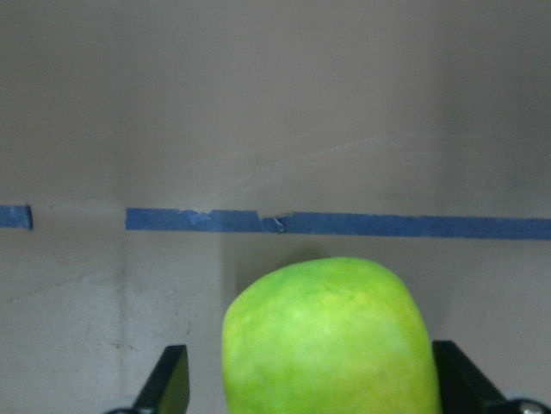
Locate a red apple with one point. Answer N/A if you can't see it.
N/A

Point to the green apple, then give the depth in centimetres. Answer N/A if you can't see it.
(332, 341), 13.7 cm

How far away from the viewer does pixel (52, 280) sit, in centimetres?
18.3 cm

